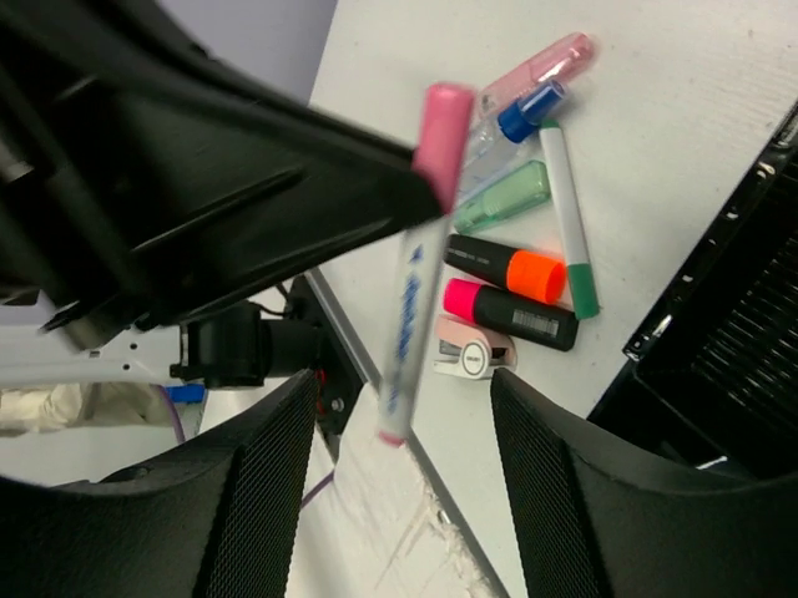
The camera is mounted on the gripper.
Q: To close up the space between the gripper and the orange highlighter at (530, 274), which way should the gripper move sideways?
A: right
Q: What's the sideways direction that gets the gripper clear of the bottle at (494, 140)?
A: left
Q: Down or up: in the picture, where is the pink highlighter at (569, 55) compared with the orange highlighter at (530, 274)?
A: up
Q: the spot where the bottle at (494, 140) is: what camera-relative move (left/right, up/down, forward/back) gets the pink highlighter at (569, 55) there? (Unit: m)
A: left by 0.039, then down by 0.040, then forward by 0.028
